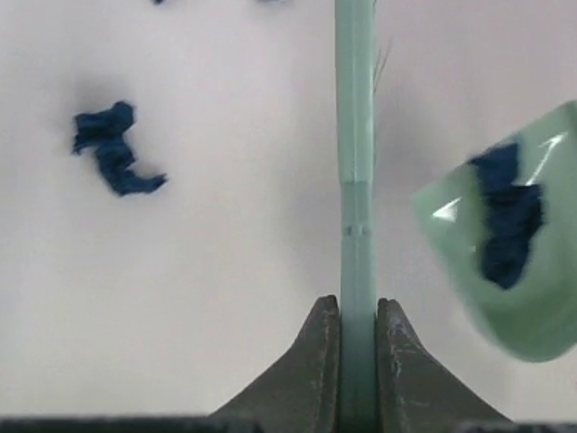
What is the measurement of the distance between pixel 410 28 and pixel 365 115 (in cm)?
41.4

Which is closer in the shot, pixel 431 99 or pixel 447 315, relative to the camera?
pixel 447 315

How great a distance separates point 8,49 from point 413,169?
1.055ft

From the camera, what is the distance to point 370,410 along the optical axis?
0.382ft

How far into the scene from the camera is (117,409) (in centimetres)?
43.2

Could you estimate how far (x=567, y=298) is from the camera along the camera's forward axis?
0.366 metres

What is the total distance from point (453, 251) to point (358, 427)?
24.8 centimetres

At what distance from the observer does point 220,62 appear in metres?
0.498

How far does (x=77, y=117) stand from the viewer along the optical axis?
0.443 metres

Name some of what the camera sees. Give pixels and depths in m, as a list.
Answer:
- brush (359, 102): 0.153 m

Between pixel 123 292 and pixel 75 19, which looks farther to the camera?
pixel 75 19

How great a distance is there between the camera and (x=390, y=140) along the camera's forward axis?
50.5 cm

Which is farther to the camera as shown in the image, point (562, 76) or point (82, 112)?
point (562, 76)

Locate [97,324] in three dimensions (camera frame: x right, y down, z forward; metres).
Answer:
(-0.134, 0.077, 0.442)

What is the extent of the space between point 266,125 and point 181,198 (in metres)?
0.089

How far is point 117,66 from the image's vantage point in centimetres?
48.4

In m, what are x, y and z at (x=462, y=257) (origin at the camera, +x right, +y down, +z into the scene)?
(0.104, 0.024, 0.348)

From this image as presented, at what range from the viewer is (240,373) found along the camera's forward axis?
44.7 cm
